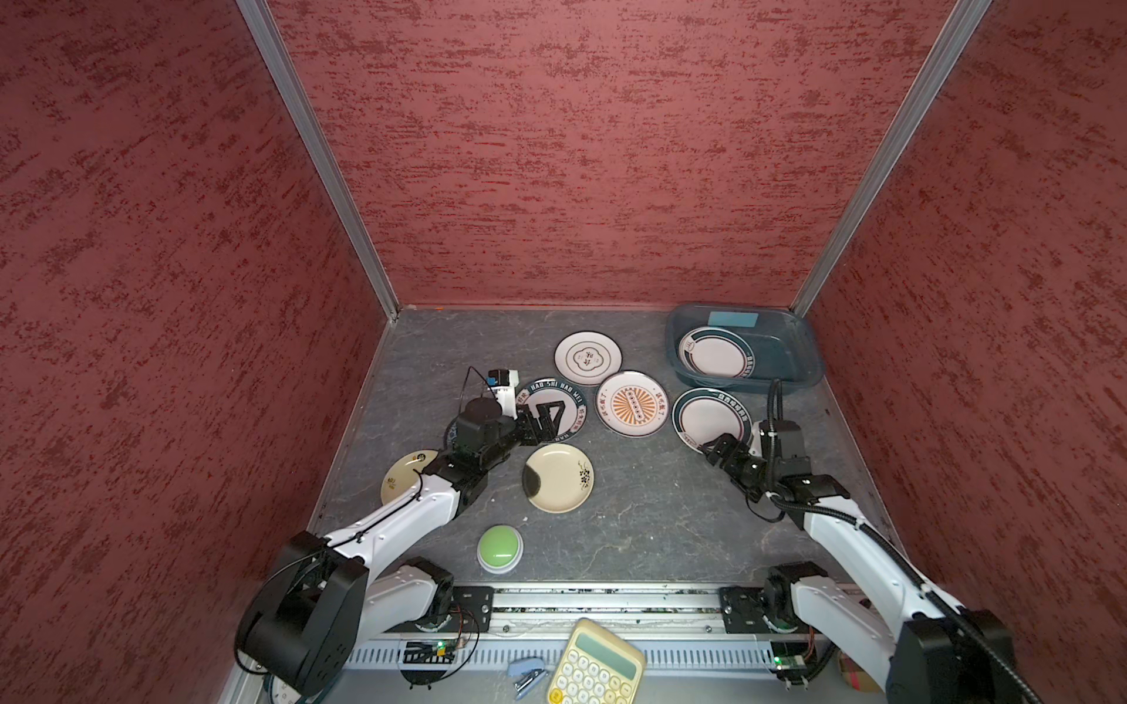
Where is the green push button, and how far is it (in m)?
(500, 548), 0.801 m
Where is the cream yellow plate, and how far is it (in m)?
(567, 476), 0.917 m
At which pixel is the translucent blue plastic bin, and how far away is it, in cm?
(789, 358), 113.7 cm
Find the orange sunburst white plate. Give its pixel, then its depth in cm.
(628, 401), 103.6 cm
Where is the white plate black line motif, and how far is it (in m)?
(587, 356), 1.126 m
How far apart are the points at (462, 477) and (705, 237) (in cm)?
83.1
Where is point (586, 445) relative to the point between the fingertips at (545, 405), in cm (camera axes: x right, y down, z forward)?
8.6, 10.7, 11.8
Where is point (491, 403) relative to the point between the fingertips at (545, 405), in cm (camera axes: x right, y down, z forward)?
-7.2, -2.7, -17.2
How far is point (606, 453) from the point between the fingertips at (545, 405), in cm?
20.8
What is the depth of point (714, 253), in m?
1.130
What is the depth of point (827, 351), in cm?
115.4
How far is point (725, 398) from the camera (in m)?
1.040
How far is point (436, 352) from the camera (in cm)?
114.7
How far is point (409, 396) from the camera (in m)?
1.047
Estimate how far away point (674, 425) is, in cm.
98.4
